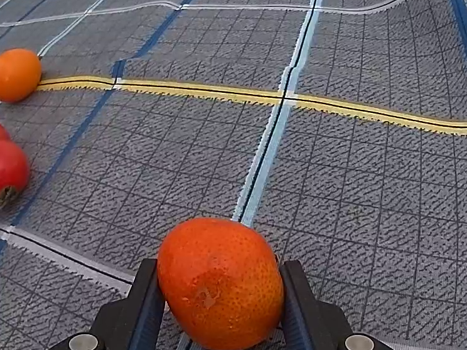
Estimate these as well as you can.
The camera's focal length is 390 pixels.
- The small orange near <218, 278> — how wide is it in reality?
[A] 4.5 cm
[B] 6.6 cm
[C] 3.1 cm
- C
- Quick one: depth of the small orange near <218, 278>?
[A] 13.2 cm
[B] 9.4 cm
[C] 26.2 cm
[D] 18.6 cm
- B
